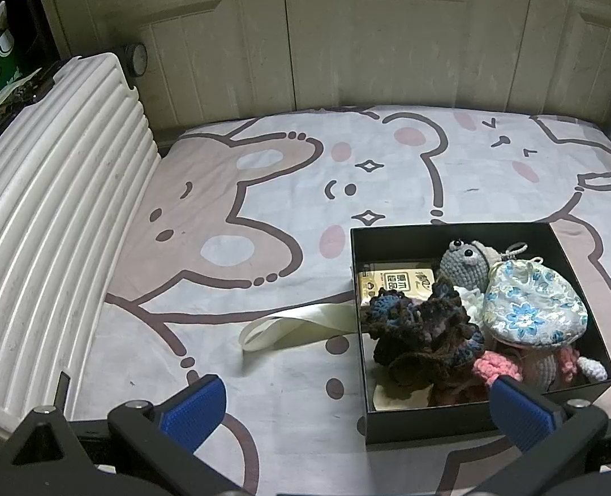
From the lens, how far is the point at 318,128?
0.600 metres

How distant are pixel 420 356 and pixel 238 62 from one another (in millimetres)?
502

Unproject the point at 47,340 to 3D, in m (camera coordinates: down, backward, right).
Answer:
(0.083, -0.346, -0.252)

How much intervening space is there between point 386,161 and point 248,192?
183 millimetres

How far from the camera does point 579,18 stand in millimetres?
463

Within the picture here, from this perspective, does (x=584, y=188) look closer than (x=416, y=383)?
No

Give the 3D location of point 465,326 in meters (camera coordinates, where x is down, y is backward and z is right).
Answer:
(0.055, -0.280, 0.113)

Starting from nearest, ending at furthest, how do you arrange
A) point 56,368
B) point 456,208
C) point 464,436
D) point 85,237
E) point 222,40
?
point 464,436 < point 56,368 < point 85,237 < point 456,208 < point 222,40

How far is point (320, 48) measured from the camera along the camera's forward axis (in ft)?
1.838

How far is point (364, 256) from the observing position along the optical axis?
0.388m

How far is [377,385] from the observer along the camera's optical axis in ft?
1.008

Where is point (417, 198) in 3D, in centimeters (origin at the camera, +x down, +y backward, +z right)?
(-6.0, -48.4, 13.1)

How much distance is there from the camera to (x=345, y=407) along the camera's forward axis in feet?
1.057

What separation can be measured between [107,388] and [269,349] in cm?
17.0

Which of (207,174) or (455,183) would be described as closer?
(455,183)

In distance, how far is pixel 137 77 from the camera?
584mm

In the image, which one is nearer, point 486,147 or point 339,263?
point 339,263

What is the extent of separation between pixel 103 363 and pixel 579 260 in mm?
524

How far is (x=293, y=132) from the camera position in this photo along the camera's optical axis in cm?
60.0

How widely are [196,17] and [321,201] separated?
326 mm

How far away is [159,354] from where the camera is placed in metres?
0.381

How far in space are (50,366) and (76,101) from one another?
278 millimetres

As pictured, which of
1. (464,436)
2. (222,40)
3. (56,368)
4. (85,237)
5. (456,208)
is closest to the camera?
(464,436)
